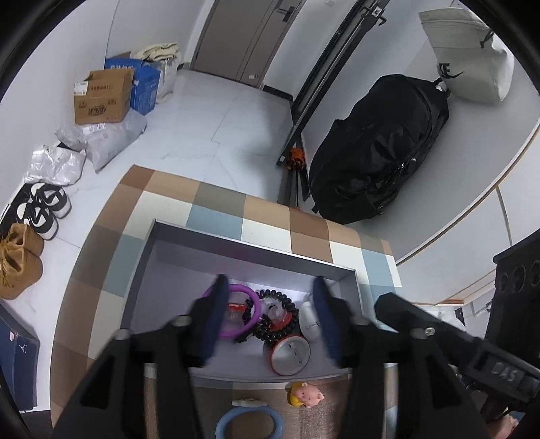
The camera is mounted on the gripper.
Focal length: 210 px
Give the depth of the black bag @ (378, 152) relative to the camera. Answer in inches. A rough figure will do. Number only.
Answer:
15
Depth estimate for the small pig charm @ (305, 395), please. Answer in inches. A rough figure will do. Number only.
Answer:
5
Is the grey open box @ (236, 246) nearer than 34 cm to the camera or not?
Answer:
yes
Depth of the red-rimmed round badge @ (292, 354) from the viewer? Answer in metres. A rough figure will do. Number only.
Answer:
0.16
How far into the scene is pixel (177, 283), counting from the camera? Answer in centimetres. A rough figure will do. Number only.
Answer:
17
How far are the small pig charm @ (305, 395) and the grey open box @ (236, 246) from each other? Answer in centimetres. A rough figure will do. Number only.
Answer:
14
